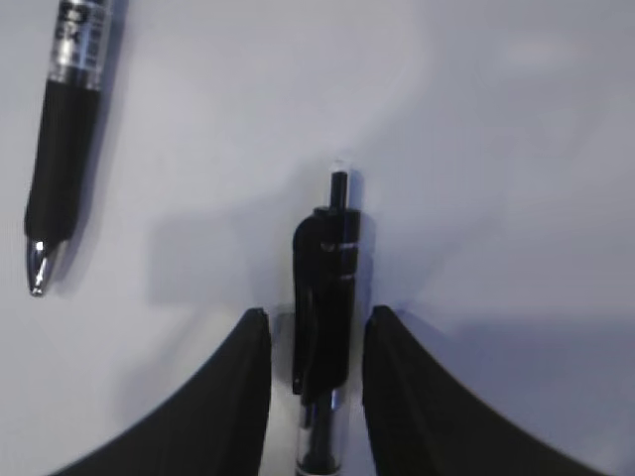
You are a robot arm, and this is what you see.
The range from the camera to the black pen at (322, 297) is twelve centimetres.
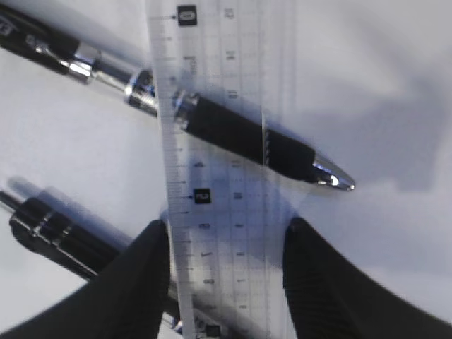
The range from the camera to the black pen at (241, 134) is ten centimetres.
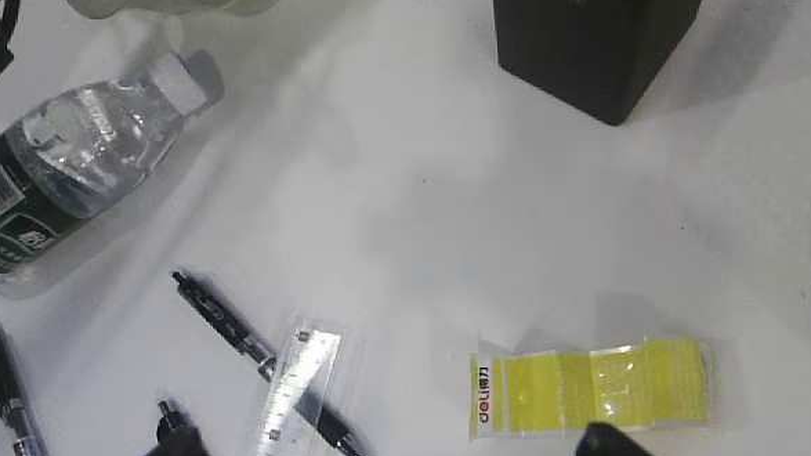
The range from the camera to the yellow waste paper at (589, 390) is thirty-one centimetres.
